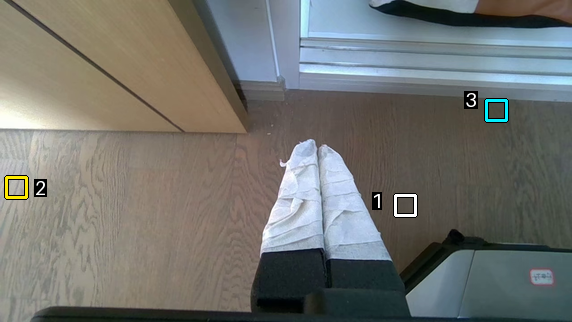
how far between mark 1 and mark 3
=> 34.5 cm.
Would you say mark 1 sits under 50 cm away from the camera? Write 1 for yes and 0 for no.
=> 0
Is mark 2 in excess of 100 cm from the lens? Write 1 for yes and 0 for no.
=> 0
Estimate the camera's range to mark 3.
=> 73.5 cm.
